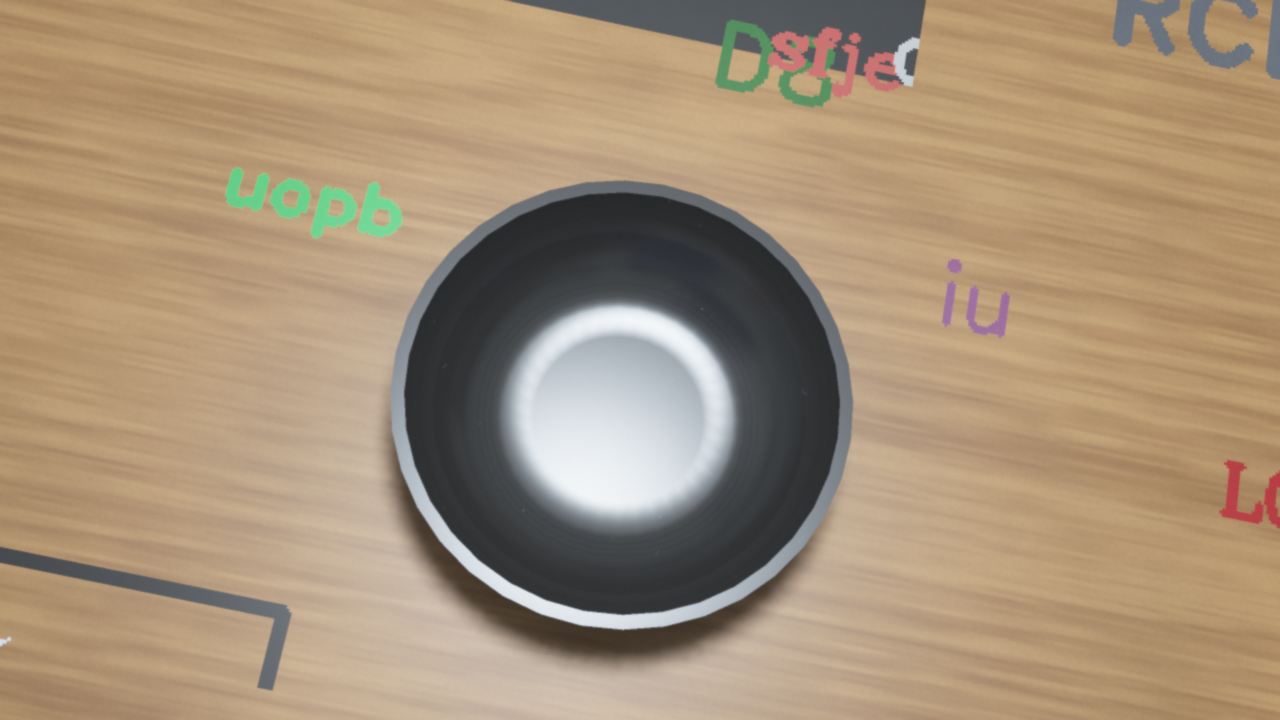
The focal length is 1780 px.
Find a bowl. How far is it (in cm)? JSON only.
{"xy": [621, 404], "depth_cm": 41.9}
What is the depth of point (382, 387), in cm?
42.0
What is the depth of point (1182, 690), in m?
0.41
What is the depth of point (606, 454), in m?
0.41
